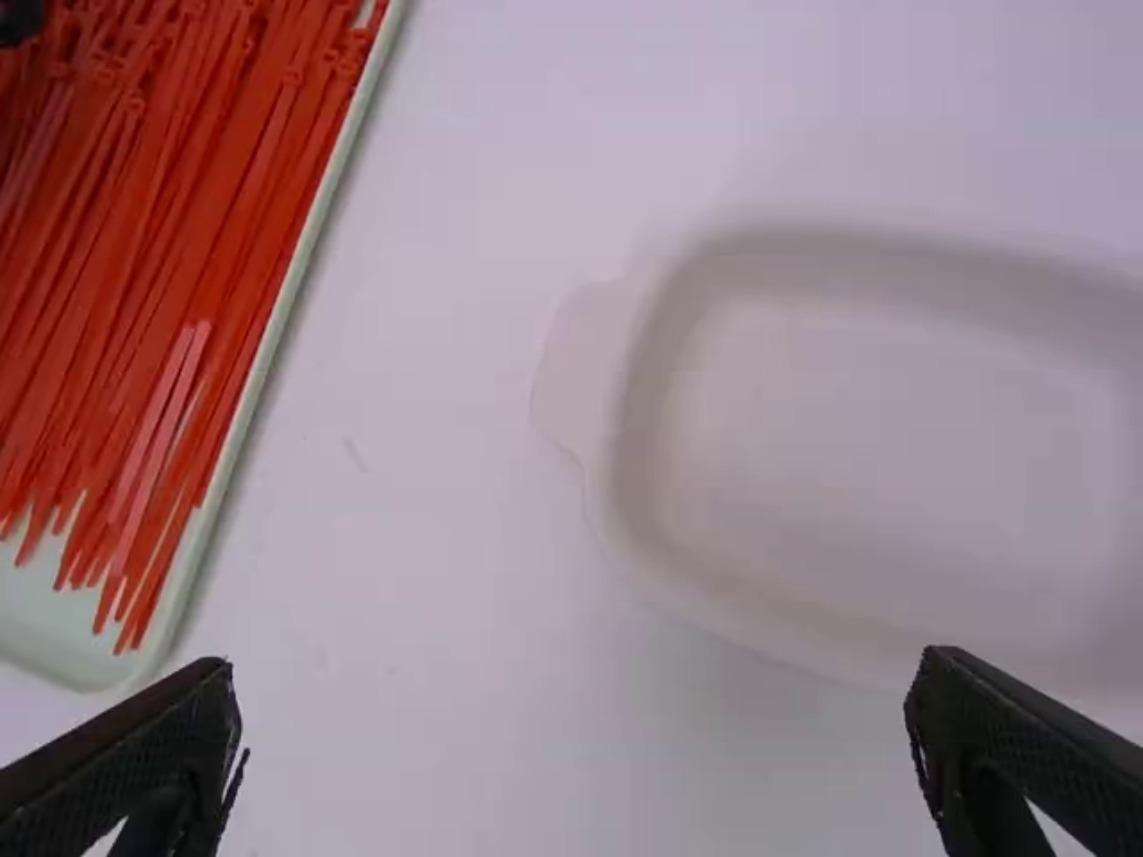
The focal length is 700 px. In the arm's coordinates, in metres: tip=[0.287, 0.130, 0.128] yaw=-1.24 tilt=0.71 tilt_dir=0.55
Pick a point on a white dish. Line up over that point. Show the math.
White dish: at (858, 465)
Where the gripper would land: (668, 640)
Offset right in the picture ≈ 0.069 m
Offset up in the picture ≈ 0.059 m
Picture right, in the arm's axes = (cos(yaw), sin(yaw)) = (cos(-1.24), sin(-1.24)) = (0.325, -0.946)
Picture up, in the arm's axes = (-sin(yaw), cos(yaw)) = (0.946, 0.325)
Move = offset right × picture right + offset up × picture up = 0.069 × (0.325, -0.946) + 0.059 × (0.946, 0.325) = (0.078, -0.046) m
Target = tip + move = (0.287, 0.130) + (0.078, -0.046) = (0.365, 0.084) m
Distance to move = √(0.078² + (-0.046)²) = 0.091 m
Lined up already (within 0.02 m)? 0.091 ≥ 0.02, so no
